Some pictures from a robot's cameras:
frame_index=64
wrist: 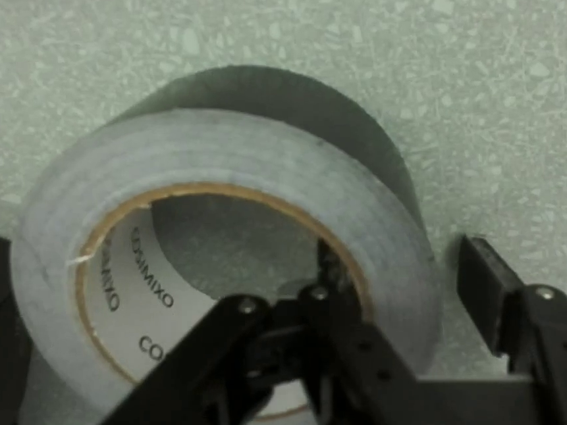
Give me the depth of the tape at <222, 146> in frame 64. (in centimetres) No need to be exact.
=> 11 cm
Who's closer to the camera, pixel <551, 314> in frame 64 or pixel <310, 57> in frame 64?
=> Pixel <551, 314> in frame 64
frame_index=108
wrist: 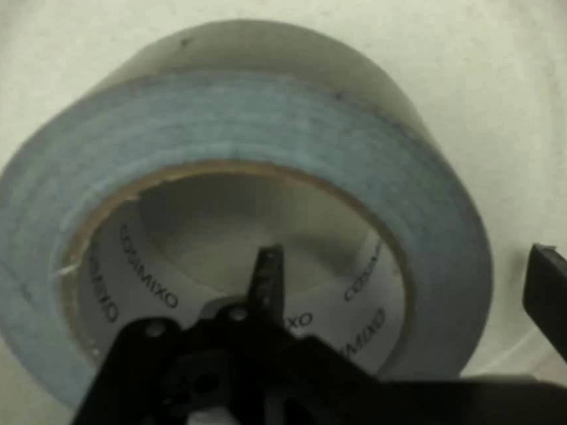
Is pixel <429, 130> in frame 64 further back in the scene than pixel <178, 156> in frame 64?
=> Yes
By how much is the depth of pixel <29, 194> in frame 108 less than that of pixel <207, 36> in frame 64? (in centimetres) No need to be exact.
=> 4 cm
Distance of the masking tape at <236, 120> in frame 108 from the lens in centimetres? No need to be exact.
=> 10 cm
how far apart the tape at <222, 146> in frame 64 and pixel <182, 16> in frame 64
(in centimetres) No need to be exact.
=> 6 cm
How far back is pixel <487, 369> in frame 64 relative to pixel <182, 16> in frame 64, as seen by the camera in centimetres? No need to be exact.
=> 5 cm
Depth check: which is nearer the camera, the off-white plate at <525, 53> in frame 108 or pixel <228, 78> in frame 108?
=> Pixel <228, 78> in frame 108
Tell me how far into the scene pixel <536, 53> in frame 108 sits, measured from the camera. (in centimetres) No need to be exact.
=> 14 cm
